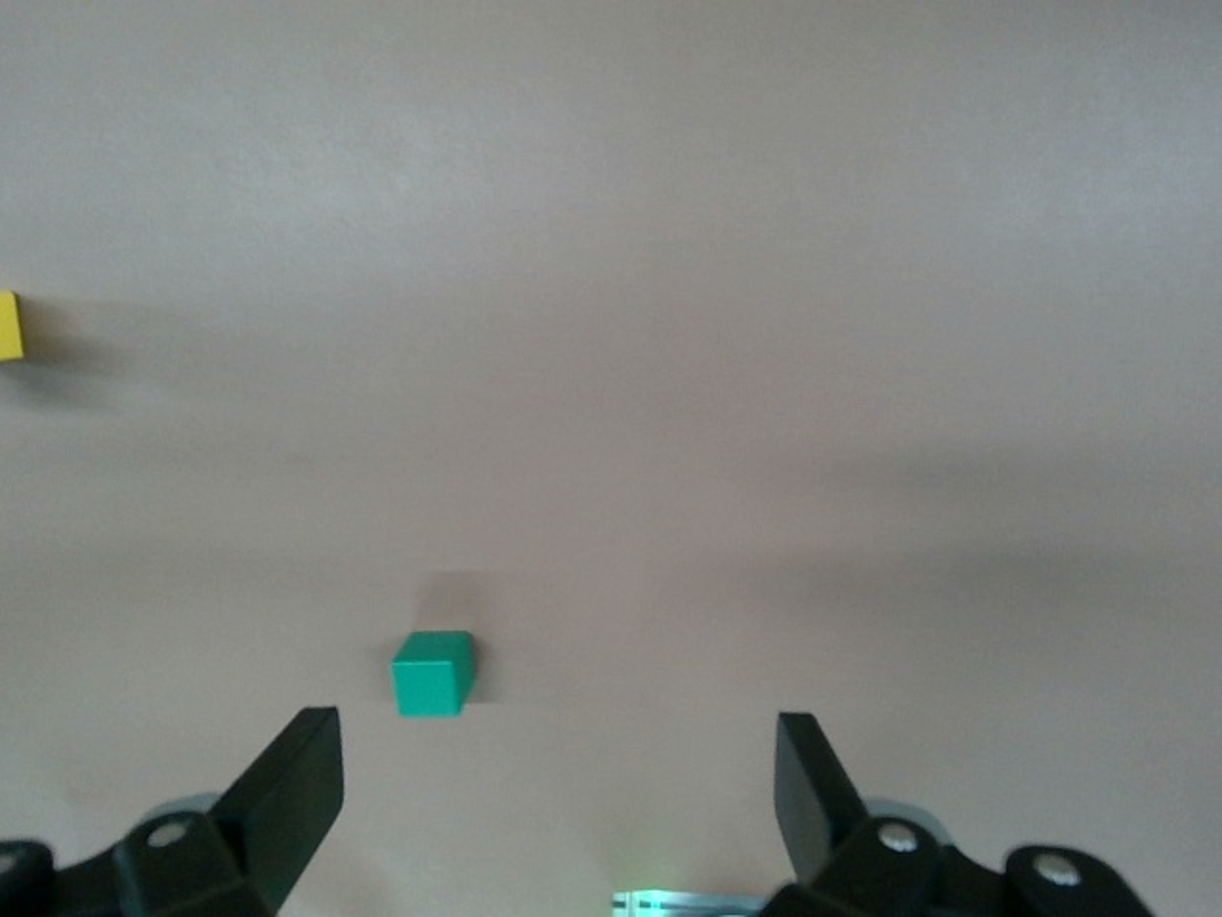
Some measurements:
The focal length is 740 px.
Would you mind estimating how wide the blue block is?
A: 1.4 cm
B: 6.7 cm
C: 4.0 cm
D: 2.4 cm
B: 6.7 cm

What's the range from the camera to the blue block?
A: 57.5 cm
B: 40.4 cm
A: 57.5 cm

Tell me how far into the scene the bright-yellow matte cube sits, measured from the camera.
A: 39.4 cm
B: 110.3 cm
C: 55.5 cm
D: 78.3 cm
C: 55.5 cm

